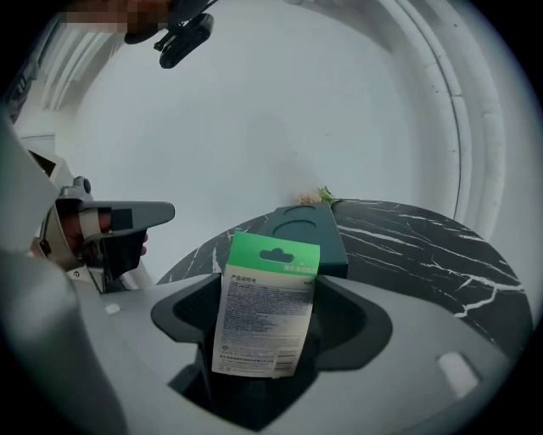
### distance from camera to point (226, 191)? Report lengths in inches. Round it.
That's 21 in.

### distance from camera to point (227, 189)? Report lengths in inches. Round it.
That's 21 in.

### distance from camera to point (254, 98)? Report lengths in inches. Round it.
That's 16 in.

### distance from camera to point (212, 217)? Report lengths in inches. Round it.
That's 23 in.

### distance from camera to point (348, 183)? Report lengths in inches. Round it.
That's 20 in.

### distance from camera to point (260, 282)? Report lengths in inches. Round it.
That's 3 in.

